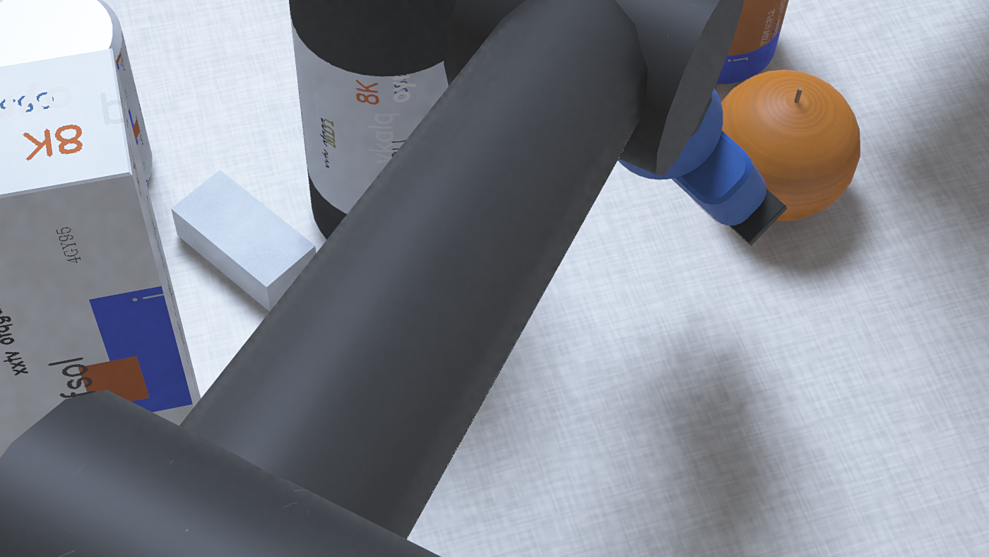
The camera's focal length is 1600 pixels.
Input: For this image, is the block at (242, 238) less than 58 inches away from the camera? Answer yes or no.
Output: yes
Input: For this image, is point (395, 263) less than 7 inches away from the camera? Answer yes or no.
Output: no
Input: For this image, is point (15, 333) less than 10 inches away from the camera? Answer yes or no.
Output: no
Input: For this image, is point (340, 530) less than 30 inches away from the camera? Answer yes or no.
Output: yes
